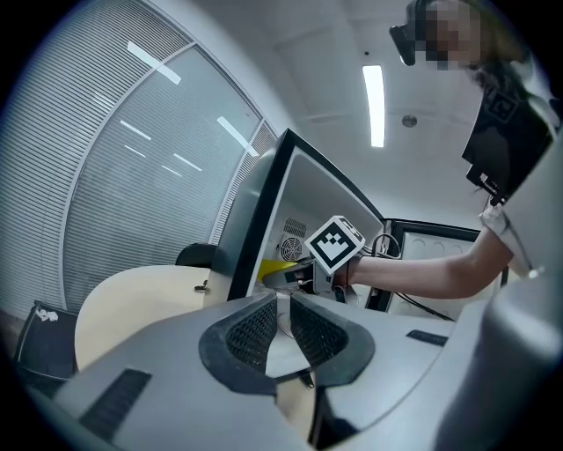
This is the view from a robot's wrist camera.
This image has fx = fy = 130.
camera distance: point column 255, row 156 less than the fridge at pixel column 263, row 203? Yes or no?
No.
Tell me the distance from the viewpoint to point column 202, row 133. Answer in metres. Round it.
Around 0.87 m.
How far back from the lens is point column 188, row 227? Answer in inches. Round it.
Around 38 in.
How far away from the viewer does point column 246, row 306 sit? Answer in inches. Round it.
Around 3 in.
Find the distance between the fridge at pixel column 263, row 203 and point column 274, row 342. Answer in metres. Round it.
Around 0.35 m.
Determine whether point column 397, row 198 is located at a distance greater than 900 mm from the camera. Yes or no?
Yes.
